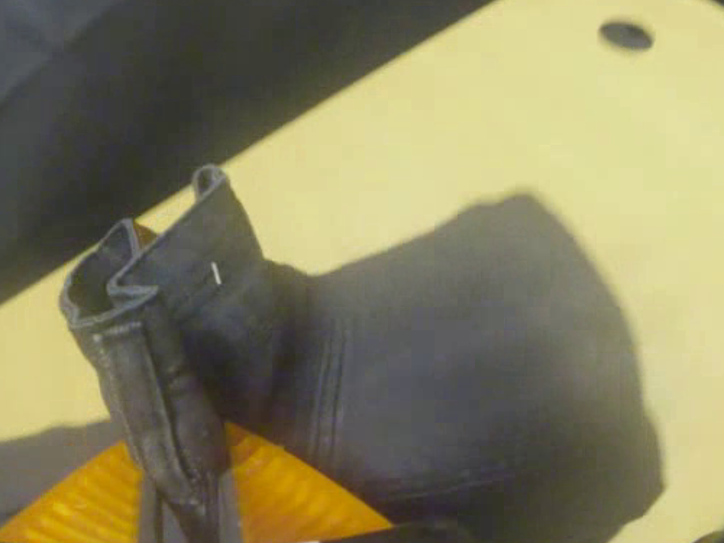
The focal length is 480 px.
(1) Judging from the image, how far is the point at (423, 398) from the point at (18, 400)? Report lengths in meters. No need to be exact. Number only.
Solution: 0.39
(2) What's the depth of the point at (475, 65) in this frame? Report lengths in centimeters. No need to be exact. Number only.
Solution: 40
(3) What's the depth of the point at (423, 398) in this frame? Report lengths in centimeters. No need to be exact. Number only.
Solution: 23
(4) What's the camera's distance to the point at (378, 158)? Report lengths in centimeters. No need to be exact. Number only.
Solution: 38
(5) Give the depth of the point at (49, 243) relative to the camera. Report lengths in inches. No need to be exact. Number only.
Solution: 23
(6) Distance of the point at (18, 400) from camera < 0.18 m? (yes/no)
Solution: No.
